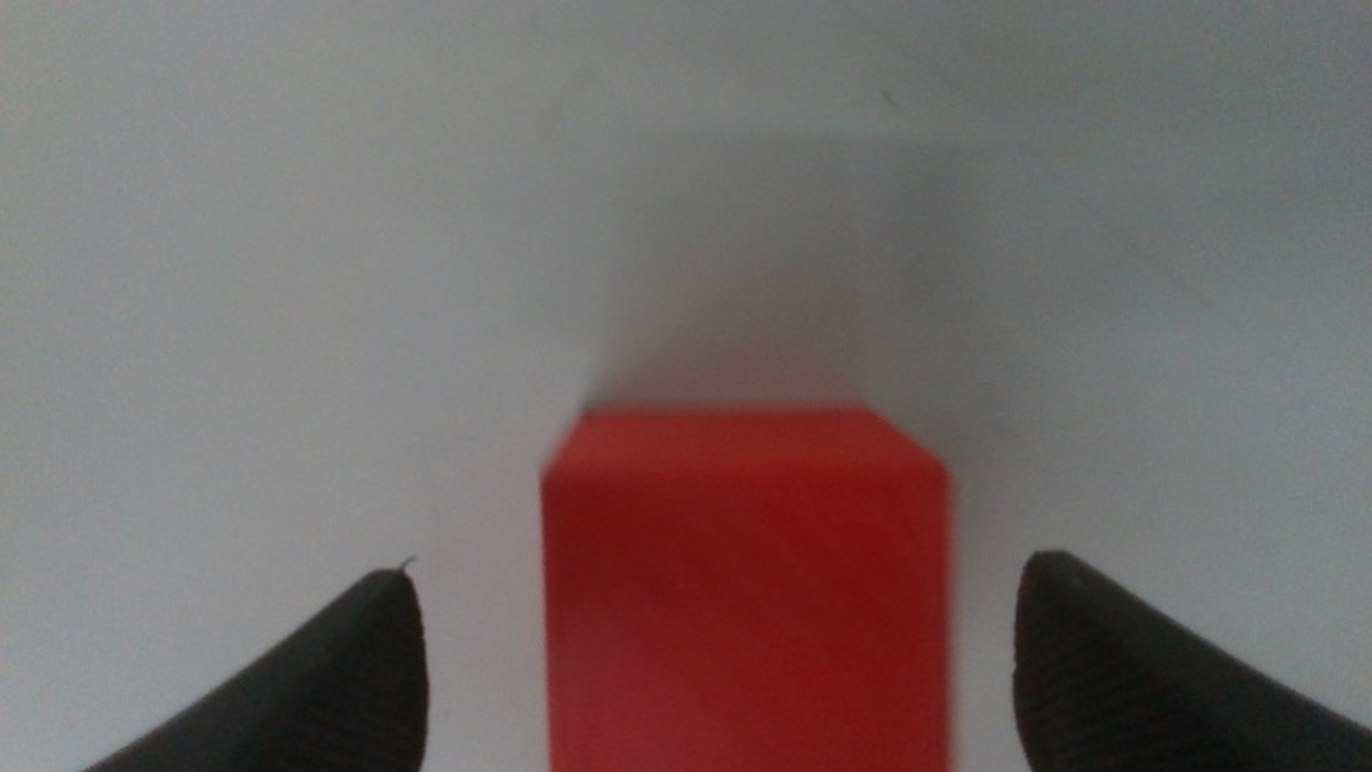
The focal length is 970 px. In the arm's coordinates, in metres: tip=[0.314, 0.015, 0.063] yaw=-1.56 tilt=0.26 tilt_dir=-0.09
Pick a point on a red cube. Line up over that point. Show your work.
Red cube: at (744, 590)
Going straight down, the gripper lands at: (727, 624)
Offset right in the picture ≈ 0.002 m
Offset up in the picture ≈ 0.004 m
Picture right, in the arm's axes = (cos(yaw), sin(yaw)) = (cos(-1.56), sin(-1.56)) = (0.011, -1.000)
Picture up, in the arm's axes = (-sin(yaw), cos(yaw)) = (1.000, 0.011)
Move = offset right × picture right + offset up × picture up = 0.002 × (0.011, -1.000) + 0.004 × (1.000, 0.011) = (0.004, -0.002) m
Goal = tip + move = (0.314, 0.015) + (0.004, -0.002) = (0.318, 0.013) m
Distance to move = √(0.004² + (-0.002)²) = 0.004 m
Already lined up (within 0.02 m)? 0.004 < 0.02, so yes
